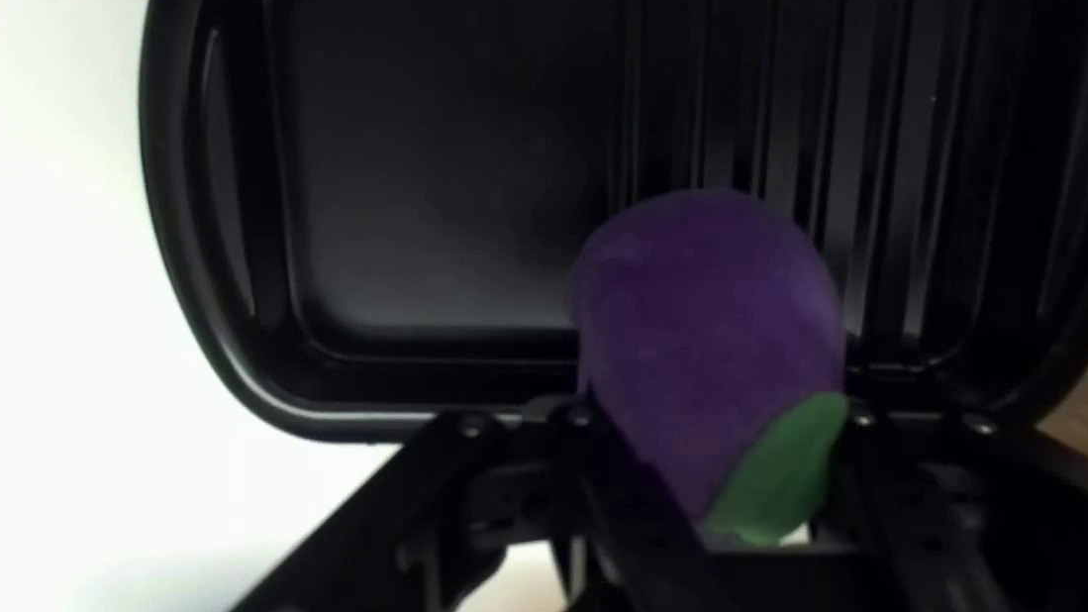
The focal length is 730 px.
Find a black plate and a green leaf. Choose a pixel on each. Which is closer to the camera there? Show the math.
Black plate: at (426, 93), depth ≈ 21.0 cm
Green leaf: at (769, 499), depth ≈ 12.6 cm
Comparison: 12.6 < 21.0
Answer: green leaf
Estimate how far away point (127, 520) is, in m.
0.257
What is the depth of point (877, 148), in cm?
20.5
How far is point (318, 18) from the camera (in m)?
0.206
